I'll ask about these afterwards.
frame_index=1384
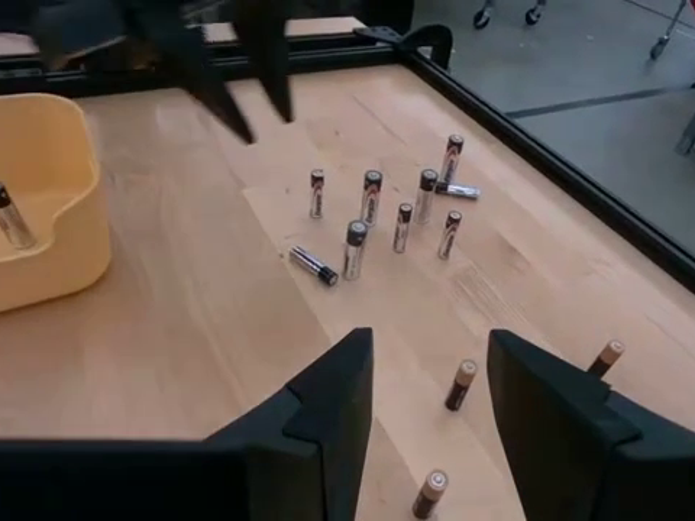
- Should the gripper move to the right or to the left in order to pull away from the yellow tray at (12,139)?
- right
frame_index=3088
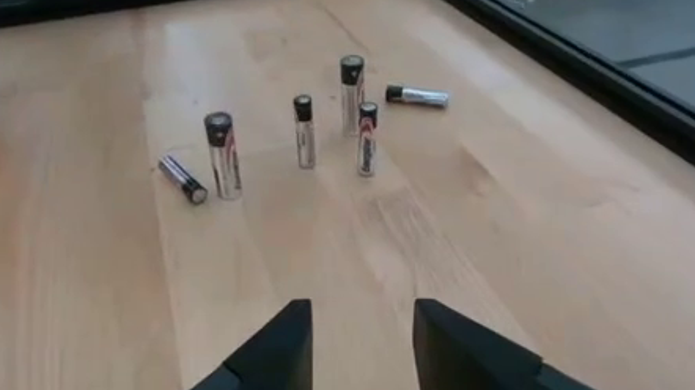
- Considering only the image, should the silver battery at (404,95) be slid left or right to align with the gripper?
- left
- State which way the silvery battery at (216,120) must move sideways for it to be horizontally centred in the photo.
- right
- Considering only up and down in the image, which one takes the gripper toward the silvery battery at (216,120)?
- up
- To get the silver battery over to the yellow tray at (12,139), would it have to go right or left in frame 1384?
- left
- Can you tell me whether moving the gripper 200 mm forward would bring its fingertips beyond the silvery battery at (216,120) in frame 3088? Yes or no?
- yes
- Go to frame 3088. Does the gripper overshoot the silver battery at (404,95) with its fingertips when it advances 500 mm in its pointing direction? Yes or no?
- yes
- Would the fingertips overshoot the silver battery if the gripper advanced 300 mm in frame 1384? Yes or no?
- yes
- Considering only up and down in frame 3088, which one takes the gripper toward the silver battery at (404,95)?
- up
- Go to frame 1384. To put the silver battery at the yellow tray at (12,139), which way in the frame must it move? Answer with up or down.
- up
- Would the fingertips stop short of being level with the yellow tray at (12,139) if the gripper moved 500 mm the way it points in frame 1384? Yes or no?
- no
